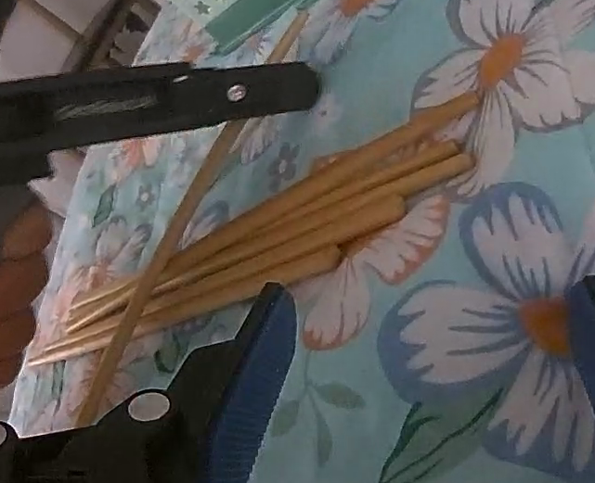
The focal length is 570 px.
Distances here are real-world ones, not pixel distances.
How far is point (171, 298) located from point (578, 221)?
156 millimetres

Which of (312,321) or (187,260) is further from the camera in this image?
(187,260)

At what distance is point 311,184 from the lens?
0.181 meters

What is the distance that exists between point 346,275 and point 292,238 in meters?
0.027

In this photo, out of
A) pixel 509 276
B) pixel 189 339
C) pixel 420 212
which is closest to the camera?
pixel 509 276

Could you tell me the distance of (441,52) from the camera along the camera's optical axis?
161 mm

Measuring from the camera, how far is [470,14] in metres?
0.158

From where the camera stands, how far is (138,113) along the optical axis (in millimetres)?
145

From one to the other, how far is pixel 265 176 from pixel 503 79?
10.1 cm

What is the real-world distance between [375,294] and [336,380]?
0.024 m

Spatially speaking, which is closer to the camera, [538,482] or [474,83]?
[538,482]

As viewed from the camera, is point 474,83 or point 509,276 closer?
point 509,276

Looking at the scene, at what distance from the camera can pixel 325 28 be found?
21.8 cm

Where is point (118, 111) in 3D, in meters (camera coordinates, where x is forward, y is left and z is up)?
(0.142, 0.048, 0.032)

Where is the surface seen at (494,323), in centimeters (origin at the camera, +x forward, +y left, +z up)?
(11.6, -4.1, -1.8)

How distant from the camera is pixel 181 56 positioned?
381 millimetres

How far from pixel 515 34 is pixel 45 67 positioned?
176.4 cm

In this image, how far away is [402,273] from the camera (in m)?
0.140

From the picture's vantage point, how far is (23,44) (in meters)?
1.563

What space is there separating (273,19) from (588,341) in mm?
238

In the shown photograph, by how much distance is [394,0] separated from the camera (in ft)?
0.623

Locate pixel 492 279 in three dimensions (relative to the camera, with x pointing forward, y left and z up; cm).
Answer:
(12.0, -4.2, -0.9)

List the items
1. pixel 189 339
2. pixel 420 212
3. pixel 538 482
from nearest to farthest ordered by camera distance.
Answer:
1. pixel 538 482
2. pixel 420 212
3. pixel 189 339
